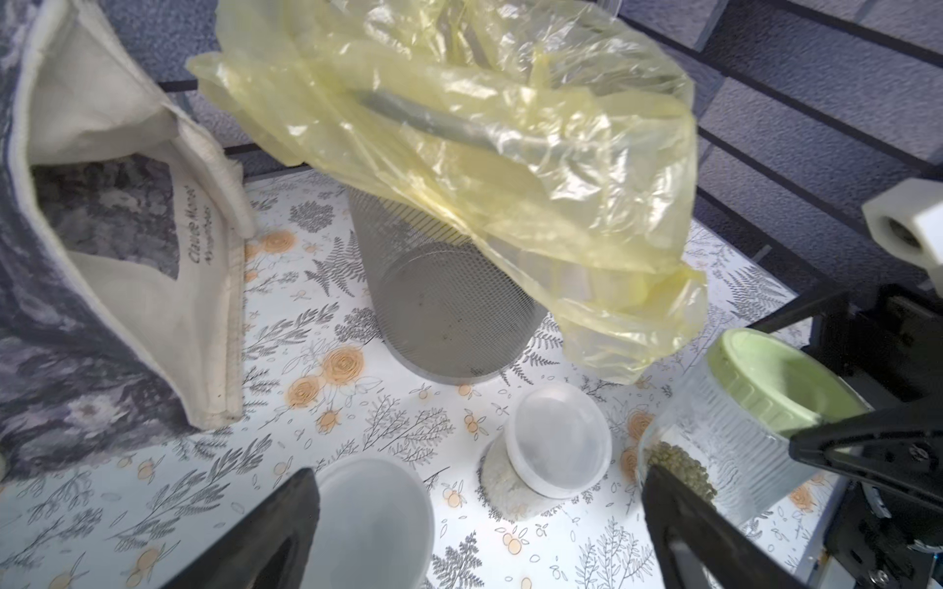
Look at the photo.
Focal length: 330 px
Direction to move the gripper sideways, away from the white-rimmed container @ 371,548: right.
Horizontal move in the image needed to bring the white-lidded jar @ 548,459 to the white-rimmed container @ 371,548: left.
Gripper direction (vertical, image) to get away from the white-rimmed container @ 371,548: up.
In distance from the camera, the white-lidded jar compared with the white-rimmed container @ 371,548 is farther.
